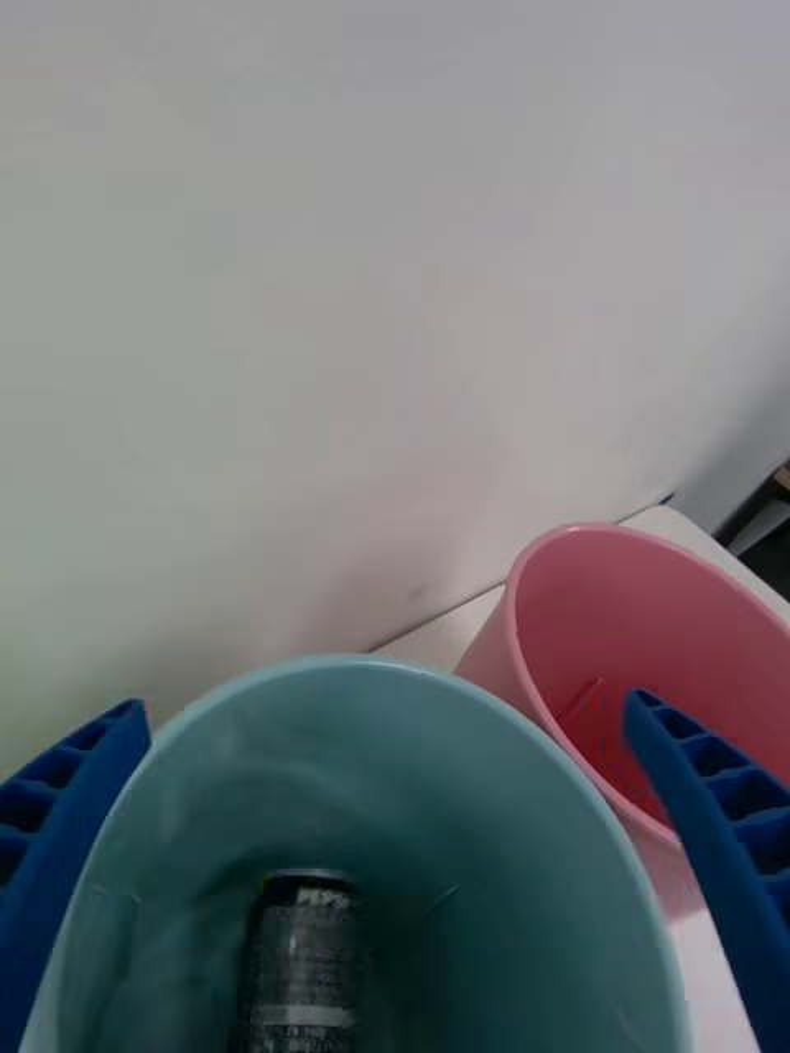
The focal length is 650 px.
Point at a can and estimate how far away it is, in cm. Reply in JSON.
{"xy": [303, 963], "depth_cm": 27.1}
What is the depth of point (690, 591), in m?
0.34
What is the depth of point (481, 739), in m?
0.23
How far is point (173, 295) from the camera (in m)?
0.21
